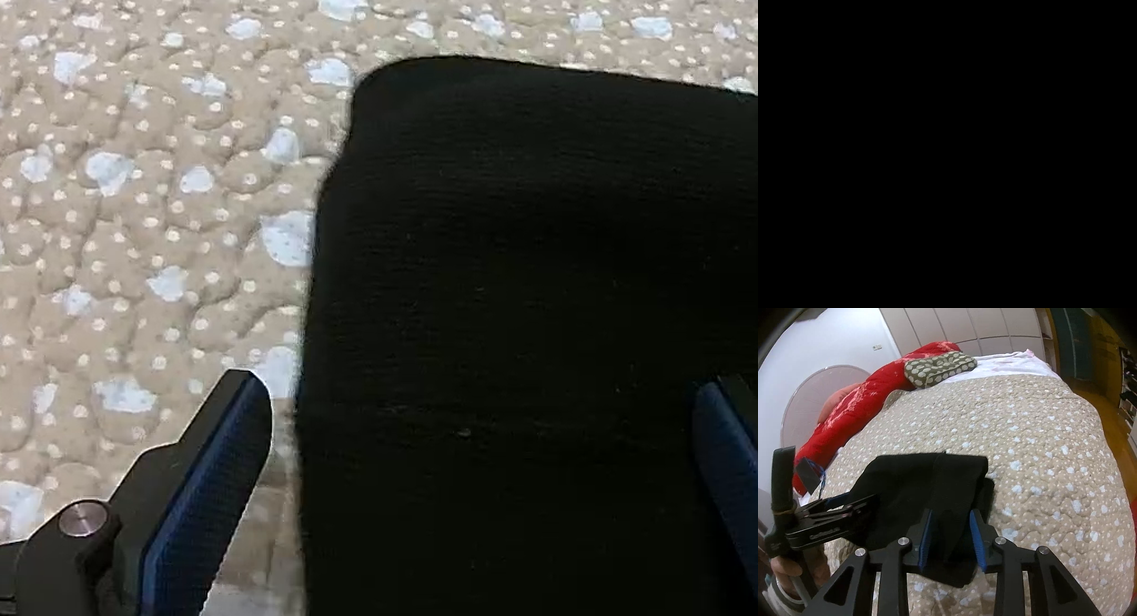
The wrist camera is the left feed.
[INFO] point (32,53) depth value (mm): 210
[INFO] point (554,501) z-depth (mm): 101
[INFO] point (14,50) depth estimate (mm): 211
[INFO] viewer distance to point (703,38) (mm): 217
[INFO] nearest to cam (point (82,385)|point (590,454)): point (590,454)
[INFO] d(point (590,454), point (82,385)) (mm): 121
